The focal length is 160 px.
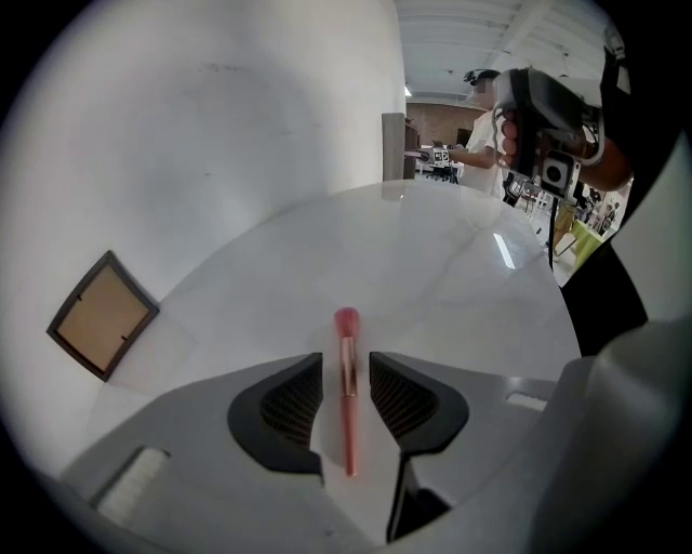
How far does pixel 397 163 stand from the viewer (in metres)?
0.831

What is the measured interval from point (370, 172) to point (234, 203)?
0.719m

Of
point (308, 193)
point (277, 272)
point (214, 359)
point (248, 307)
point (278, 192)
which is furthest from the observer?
point (308, 193)

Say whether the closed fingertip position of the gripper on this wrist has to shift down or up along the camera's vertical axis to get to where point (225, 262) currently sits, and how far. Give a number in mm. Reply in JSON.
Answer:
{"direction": "up", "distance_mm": 73}

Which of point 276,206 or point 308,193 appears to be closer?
point 276,206

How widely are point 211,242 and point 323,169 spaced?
392 mm

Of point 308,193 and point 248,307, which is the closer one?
point 248,307

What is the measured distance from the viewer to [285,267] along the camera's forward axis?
208 mm

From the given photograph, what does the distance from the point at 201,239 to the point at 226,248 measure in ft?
0.157

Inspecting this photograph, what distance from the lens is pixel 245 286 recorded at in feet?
0.619

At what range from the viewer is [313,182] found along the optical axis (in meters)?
0.437

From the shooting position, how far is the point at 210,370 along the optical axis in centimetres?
11.5

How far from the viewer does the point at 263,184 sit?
306 mm

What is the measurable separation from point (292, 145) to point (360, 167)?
0.421 metres

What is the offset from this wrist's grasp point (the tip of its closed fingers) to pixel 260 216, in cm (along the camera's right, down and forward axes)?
(-19.5, -17.9, 21.2)

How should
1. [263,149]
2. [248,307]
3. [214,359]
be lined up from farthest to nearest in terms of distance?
[263,149] → [248,307] → [214,359]

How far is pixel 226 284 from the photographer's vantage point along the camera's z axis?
0.194 metres

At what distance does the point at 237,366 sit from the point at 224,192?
0.287 metres

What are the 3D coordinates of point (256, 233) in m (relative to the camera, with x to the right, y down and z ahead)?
(-0.175, -0.082, 0.294)

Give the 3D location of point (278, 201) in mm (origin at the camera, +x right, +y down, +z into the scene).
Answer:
(-161, -174, 356)

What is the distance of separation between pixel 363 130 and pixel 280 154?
0.530m

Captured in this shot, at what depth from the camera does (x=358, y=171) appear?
2.149ft

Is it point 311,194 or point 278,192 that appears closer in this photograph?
point 278,192

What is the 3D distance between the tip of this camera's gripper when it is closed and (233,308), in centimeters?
14.8

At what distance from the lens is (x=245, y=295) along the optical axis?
0.177 meters

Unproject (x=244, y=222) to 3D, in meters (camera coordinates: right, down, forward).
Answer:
(-0.206, -0.107, 0.295)
